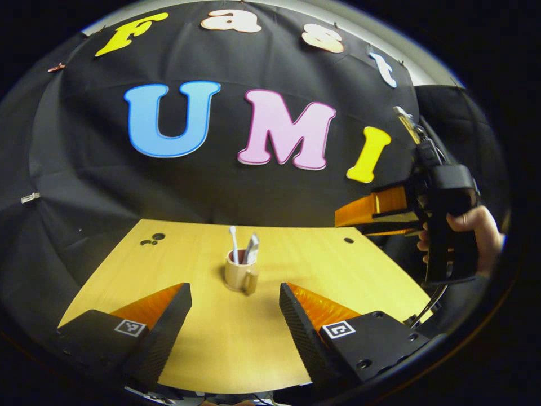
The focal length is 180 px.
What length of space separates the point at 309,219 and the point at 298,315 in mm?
733

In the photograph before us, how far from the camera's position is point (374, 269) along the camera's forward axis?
1.948ft

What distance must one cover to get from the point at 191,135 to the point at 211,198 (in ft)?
0.934

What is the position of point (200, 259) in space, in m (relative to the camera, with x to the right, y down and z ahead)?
(-0.215, 0.204, 0.510)

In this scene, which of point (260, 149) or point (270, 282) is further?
point (260, 149)

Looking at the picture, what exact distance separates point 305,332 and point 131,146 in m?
0.696

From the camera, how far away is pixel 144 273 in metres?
0.380

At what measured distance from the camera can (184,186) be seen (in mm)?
608

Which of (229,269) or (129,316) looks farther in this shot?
(229,269)

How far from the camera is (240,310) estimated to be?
35.3 cm

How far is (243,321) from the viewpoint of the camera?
0.324 m

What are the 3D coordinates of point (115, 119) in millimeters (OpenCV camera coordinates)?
(-513, -343, 385)

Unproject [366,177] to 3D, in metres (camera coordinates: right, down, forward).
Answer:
(0.466, -0.139, 0.775)

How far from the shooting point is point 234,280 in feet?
1.337

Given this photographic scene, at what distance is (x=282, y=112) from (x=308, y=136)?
0.142m

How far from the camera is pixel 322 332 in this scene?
0.072 m

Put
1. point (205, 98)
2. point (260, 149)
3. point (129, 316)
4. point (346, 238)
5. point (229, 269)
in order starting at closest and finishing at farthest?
point (129, 316) < point (229, 269) < point (205, 98) < point (260, 149) < point (346, 238)

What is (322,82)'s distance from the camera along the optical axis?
0.528 m

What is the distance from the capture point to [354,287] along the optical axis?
0.490 metres

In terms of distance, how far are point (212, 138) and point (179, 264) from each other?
473mm

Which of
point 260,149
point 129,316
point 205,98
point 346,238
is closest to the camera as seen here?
point 129,316

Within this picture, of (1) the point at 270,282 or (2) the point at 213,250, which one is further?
(2) the point at 213,250

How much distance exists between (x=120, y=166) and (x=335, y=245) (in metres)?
0.948
